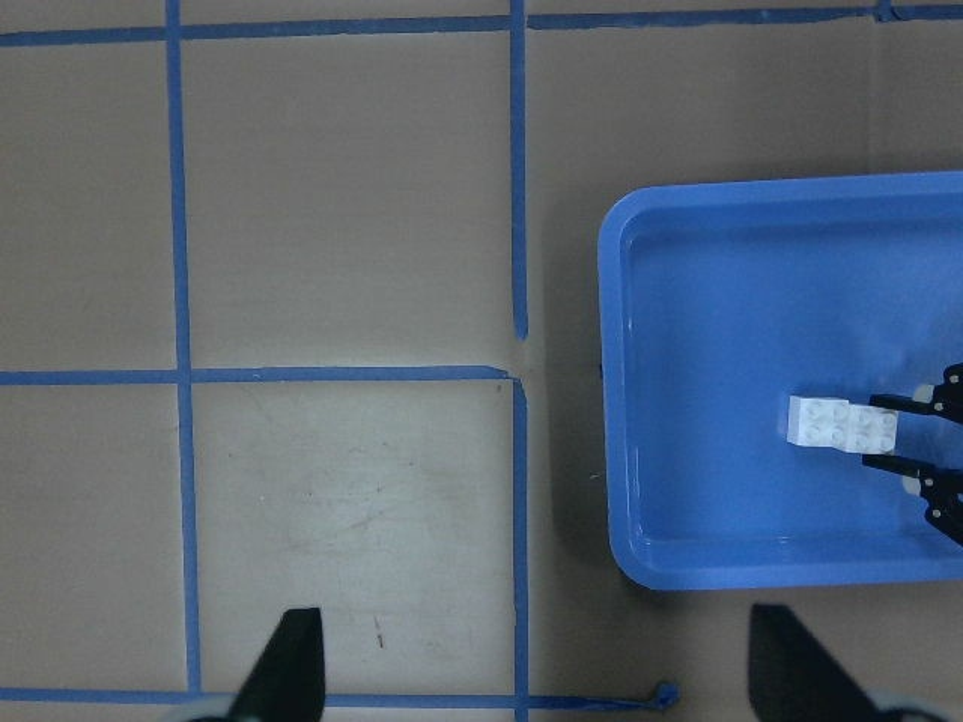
<question>From the tips of the fingers, how far is it to the shallow rectangular blue plastic tray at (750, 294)? Measure in centimetres. Round it.</question>
<answer>38</answer>
